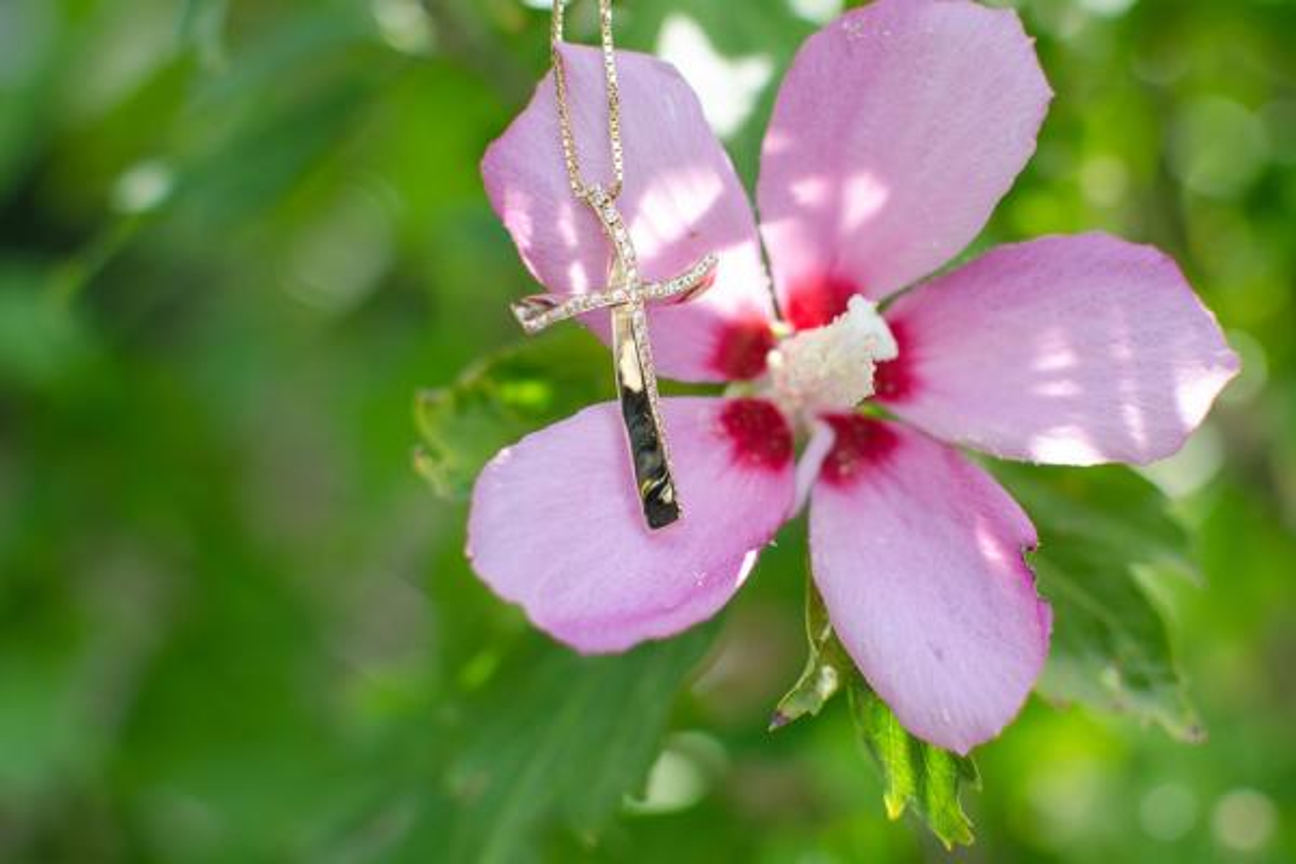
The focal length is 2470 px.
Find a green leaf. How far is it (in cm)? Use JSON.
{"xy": [1107, 590], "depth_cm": 31.6}
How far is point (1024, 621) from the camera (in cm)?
27.5
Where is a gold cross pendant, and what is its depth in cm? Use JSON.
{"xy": [629, 351], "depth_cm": 28.6}
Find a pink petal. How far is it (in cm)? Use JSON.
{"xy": [1061, 355], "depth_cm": 28.7}
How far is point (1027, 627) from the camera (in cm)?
27.4
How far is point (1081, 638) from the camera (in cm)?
31.4
